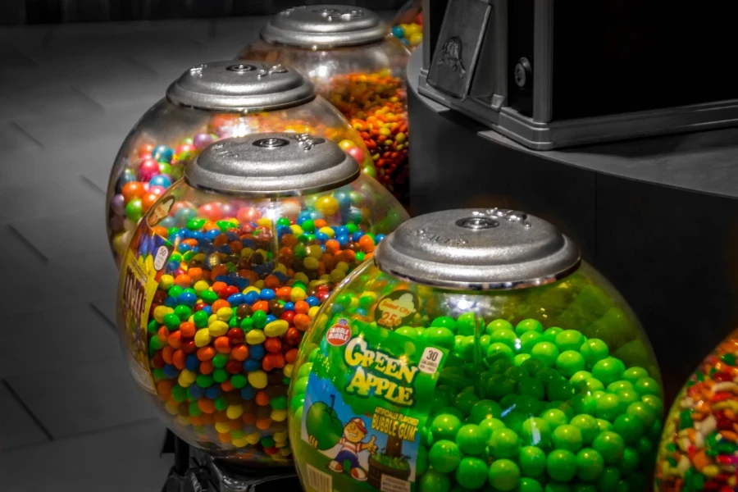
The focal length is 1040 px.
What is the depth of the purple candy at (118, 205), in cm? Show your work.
Edges: (119, 193), (119, 215)
Actual span ≈ 3.7 cm
Span in pixels = 215 − 193 = 22 px
Distance = focal length × actual span ÷ span in pixels = 1040 × 3.7 ÷ 22 = 174.9 cm
